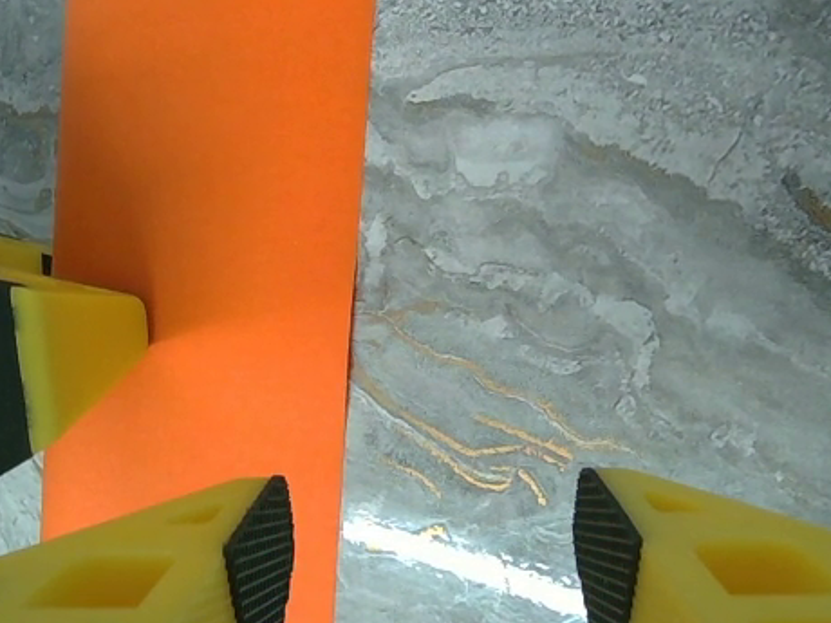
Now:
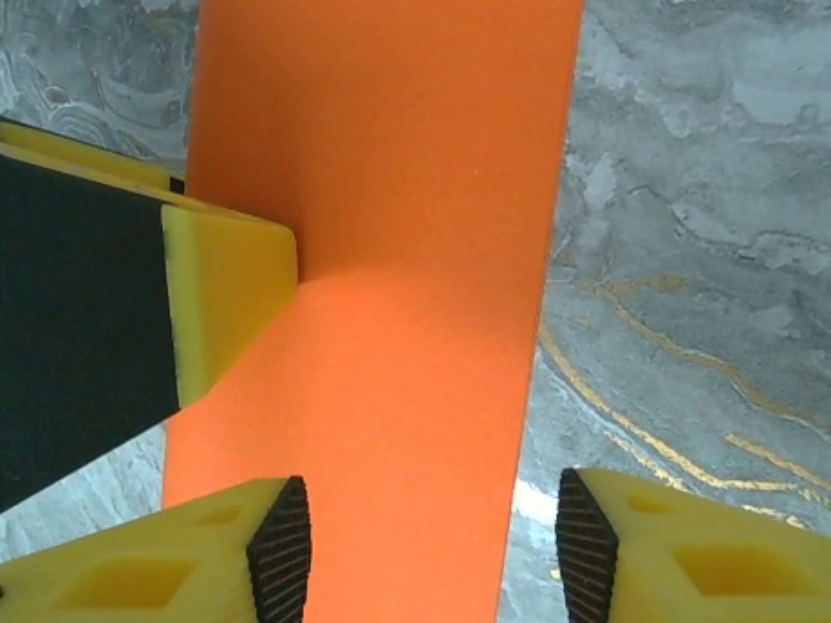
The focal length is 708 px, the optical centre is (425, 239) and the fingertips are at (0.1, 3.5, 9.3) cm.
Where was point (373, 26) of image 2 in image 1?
[204, 126]
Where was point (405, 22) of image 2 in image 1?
[229, 123]
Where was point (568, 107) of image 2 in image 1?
[361, 190]
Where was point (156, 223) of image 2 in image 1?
[6, 303]
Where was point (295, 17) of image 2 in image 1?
[143, 119]
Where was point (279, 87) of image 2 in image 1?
[132, 176]
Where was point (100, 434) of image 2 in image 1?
out of view
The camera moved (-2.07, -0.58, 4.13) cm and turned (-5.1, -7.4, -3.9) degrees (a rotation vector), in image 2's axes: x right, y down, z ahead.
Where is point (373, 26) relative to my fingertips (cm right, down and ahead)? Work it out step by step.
Match in image 1: (204, 126)
Lens distortion: small
Without the rotation = (204, 126) rotated by (5.1, 7.4, 3.9) degrees = (308, 53)
Shift in x = 308 - 373 = -65 px
Pixels from centre = 308 - 425 = -117 px
Depth = (focal length · move right - pixels from centre · move ahead) / shift = (708 · (-2.07) - (-117) · 4.13) / (-65) = (-1465.56 - (-483.21)) / (-65) = -982.35 / (-65) = 15.1 cm
Right of the camera = (x - centre x) · depth / focal length = (373 - 425) · 15.1 / 708 = -1.1 cm
Down from the camera = (y - centre y) · depth / focal length = (26 - 239) · 15.1 / 708 = -4.5 cm
From the fingertips = (right, down, depth) - fingertips = (-1.1, -4.5, 15.1) - (0.1, 3.5, 9.3) = (-1.2, -8.0, 5.8) cm
Between the fingers? no
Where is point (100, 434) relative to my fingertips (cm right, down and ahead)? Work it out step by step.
Match in image 1: out of view, so can't triangulate
Depth ≈ 11.4 cm
Right of the camera = (x - centre x) · depth / focal length = (100 - 425) · 11.4 / 708 = -5.2 cm
Down from the camera = (y - centre y) · depth / focal length = (434 - 239) · 11.4 / 708 = 3.1 cm
From the fingertips = (right, down, depth) - fingertips = (-5.2, 3.1, 11.4) - (0.1, 3.5, 9.3) = (-5.3, -0.4, 2.1) cm
Between the fingers? no
